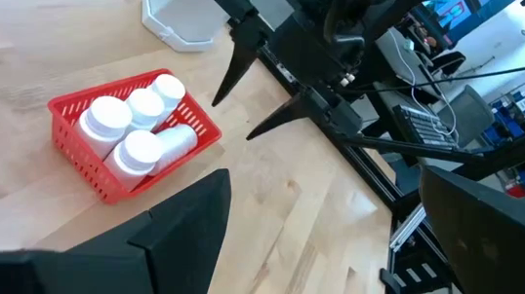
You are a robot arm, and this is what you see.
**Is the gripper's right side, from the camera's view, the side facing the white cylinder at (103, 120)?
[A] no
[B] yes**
[A] no

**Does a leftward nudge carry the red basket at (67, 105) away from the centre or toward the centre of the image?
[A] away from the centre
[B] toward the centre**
[A] away from the centre

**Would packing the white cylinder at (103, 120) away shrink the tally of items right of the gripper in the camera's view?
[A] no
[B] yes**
[A] no

